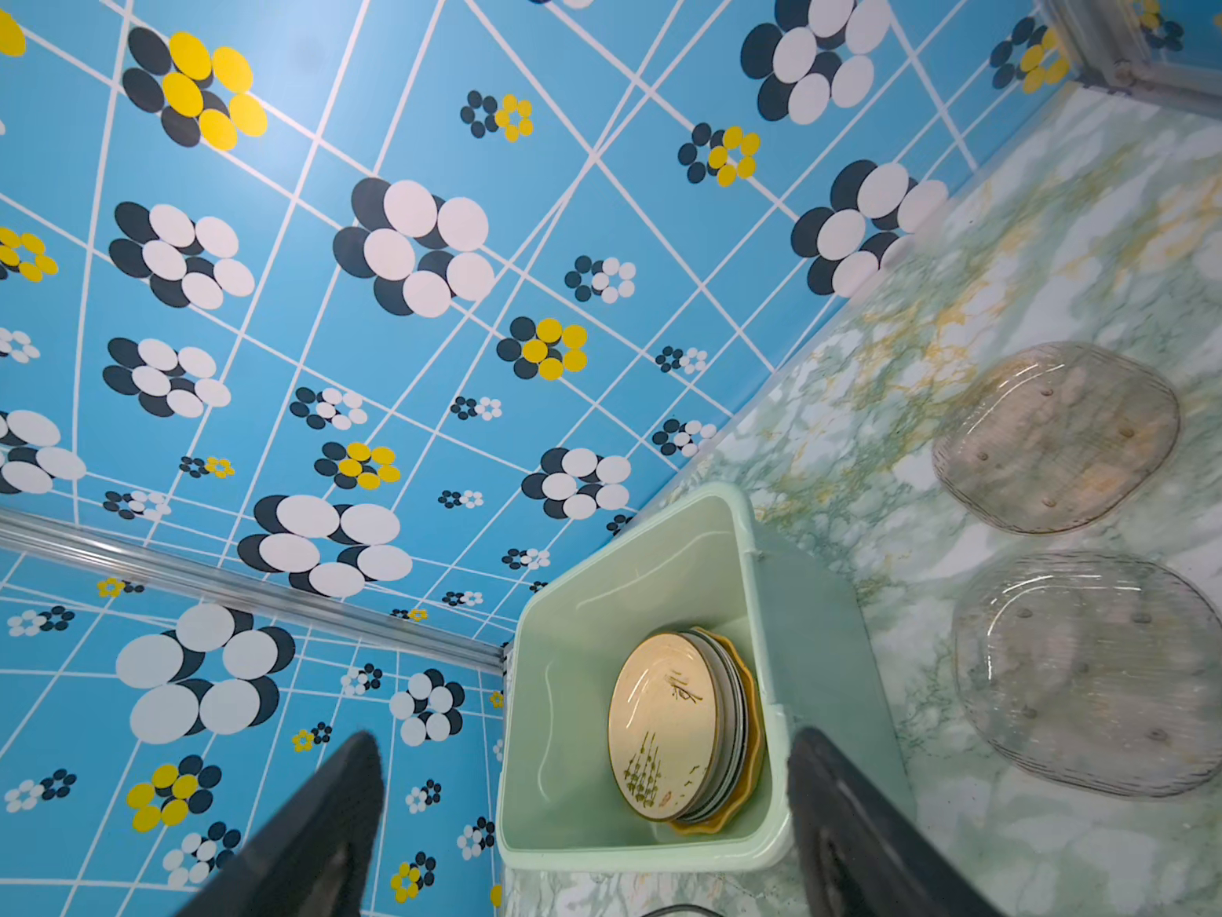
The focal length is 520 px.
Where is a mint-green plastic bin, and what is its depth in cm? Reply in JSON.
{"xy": [698, 567], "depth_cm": 52.6}
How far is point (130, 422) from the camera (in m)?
0.710
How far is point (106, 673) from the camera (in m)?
0.725
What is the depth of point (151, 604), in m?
0.797
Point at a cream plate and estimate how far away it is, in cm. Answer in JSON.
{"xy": [661, 724], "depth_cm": 58.6}
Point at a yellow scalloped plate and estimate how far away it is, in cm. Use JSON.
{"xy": [739, 796], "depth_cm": 50.3}
